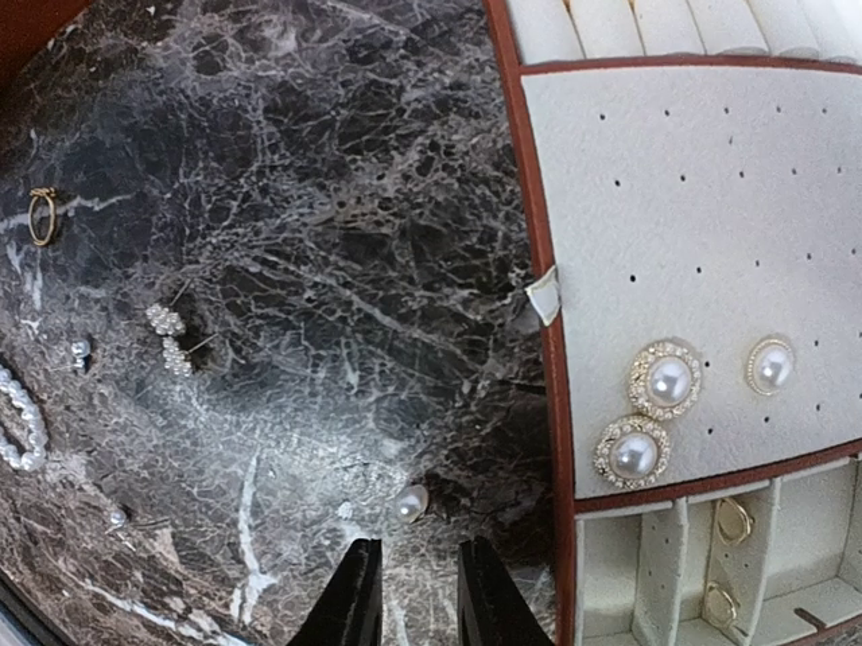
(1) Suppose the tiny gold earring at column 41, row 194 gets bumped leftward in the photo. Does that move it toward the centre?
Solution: No.
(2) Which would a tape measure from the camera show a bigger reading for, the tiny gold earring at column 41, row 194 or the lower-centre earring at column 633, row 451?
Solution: The tiny gold earring.
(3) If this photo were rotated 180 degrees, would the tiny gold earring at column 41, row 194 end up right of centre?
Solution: Yes.
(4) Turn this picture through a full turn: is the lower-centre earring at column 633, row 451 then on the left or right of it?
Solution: Right.
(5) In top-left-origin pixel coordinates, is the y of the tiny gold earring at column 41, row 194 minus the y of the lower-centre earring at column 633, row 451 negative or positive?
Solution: Negative.
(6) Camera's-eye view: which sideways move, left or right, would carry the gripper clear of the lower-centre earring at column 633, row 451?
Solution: Left.
